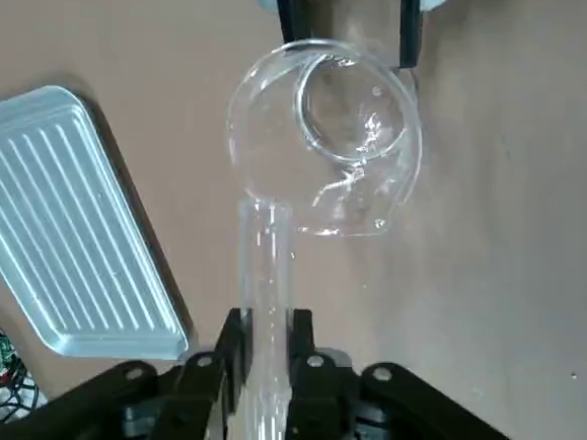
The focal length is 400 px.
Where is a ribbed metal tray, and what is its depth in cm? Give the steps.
Position in the image: (51, 216)
Endpoints: (0, 103), (116, 356)
Size in the image = √((116 - 0)² + (356 - 103)²) = 278 px
True size ≈ 25.7 cm
Depth = focal length × true size / size in the image = 400 × 25.7 / 278 = 37.0 cm
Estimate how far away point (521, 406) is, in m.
0.29
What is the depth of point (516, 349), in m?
0.27
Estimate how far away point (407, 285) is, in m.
0.28
